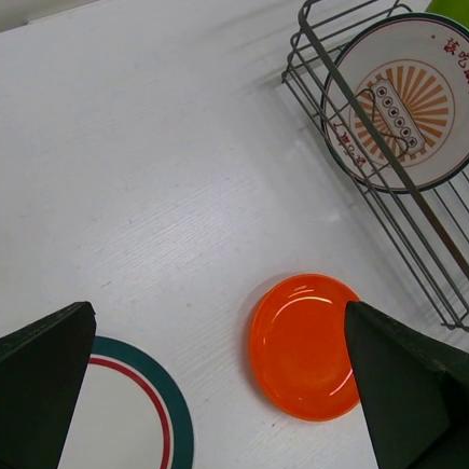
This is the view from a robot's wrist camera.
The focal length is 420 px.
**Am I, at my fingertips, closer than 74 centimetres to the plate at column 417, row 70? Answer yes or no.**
yes

